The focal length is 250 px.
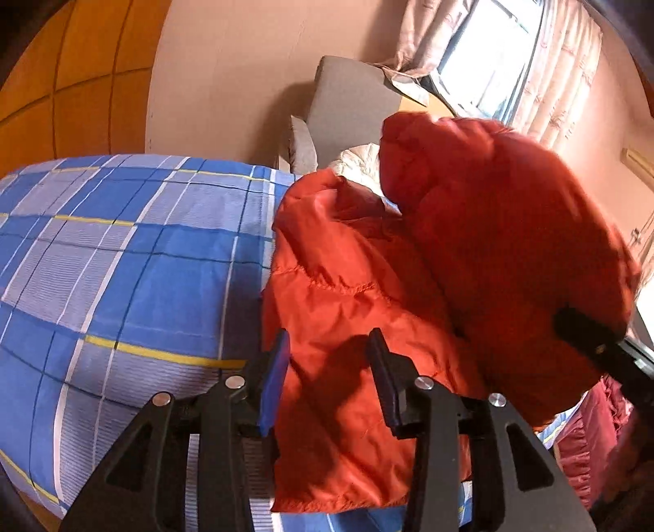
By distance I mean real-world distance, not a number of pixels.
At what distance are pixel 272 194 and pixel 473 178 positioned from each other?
0.302 m

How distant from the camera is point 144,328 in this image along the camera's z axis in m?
0.166

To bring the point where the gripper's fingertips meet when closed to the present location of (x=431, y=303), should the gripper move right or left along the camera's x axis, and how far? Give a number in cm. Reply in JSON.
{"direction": "right", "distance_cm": 6.2}

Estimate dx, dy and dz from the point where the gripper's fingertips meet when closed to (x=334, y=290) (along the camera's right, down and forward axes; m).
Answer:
(0.005, -0.026, 0.011)

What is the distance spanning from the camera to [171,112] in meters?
0.994

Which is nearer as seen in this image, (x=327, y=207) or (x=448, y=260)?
(x=448, y=260)

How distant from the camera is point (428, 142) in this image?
13.4 cm

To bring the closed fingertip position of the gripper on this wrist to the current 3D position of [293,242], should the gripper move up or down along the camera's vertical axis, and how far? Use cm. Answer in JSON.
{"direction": "up", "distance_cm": 5.6}

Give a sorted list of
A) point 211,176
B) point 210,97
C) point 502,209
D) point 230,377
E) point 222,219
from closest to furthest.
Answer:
1. point 230,377
2. point 502,209
3. point 222,219
4. point 211,176
5. point 210,97

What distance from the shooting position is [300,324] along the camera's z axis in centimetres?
12.9

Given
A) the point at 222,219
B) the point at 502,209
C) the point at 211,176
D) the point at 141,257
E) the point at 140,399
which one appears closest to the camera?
the point at 502,209

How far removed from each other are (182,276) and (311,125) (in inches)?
35.84

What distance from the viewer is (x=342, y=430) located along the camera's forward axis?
3.88 inches

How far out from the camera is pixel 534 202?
3.53 inches

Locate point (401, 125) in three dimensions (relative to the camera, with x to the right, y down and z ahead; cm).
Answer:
(5.2, -10.3, 14.6)

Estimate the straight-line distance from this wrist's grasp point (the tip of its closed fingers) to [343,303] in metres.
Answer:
0.023

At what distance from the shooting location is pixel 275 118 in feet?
3.725

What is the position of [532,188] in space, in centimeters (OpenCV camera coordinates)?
(10.5, -4.4, 9.0)

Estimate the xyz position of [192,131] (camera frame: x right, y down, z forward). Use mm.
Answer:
(-759, -815, 1111)

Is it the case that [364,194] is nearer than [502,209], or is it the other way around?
[502,209]

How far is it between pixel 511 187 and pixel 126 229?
1.170ft

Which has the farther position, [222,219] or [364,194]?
[222,219]

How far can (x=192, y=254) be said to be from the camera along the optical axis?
237mm

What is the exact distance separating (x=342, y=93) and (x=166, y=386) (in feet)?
3.573

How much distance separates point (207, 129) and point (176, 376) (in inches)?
56.15

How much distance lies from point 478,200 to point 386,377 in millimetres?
106

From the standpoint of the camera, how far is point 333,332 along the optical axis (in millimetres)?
127
